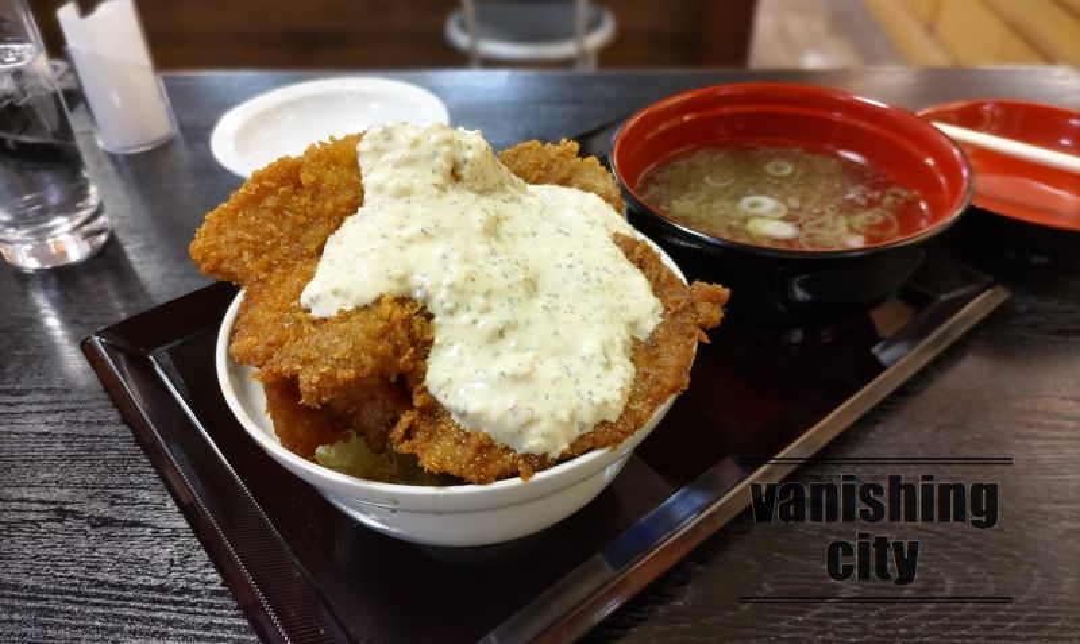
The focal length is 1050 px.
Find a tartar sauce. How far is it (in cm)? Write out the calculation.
Position in the image: (493, 285)
Edge pixels: (358, 153), (623, 407)
Span in the image = √((623 − 358)² + (407 − 153)²) = 367 px
Real span ≈ 11.6 cm
Distance from the camera = focal length × real span ÷ span in the image = 1050 × 11.6 ÷ 367 = 33.2 cm
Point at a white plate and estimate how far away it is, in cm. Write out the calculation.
Position in the image: (316, 118)
Edge pixels: (211, 142), (432, 93)
Span in the image = √((432 − 211)² + (142 − 93)²) = 226 px
Real span ≈ 13.2 cm
Distance from the camera = focal length × real span ÷ span in the image = 1050 × 13.2 ÷ 226 = 61.3 cm
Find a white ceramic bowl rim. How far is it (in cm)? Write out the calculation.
Position in the image: (405, 492)
Edge pixels: (227, 403), (616, 459)
Span in the image = √((616 − 227)² + (459 − 403)²) = 393 px
Real span ≈ 11.3 cm
Distance from the camera = focal length × real span ÷ span in the image = 1050 × 11.3 ÷ 393 = 30.2 cm
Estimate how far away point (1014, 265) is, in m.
0.470
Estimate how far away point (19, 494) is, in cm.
36.7
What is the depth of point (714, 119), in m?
0.500
